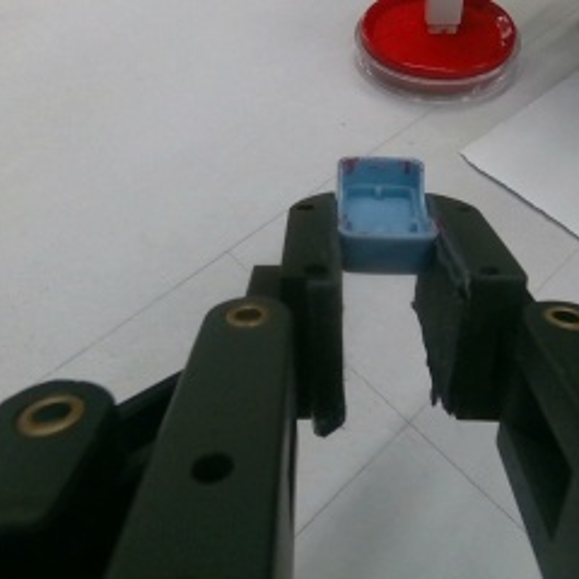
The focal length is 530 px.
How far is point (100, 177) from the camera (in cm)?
22.1
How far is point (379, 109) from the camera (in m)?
0.24
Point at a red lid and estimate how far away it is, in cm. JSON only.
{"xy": [447, 56], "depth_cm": 24.4}
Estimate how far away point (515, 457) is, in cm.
8.2
